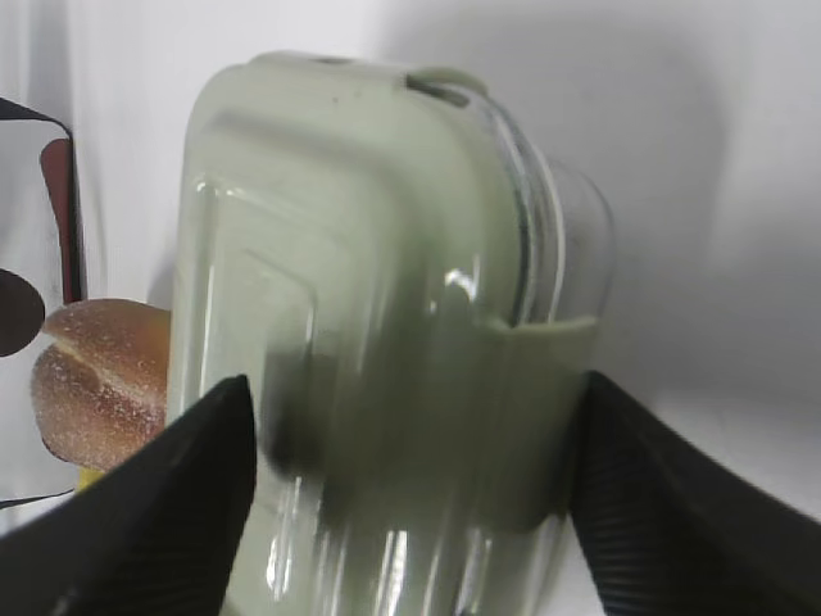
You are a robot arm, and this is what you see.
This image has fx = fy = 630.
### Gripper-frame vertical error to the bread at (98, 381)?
Move 6.0 cm down.

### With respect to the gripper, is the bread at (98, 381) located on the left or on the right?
That's left.

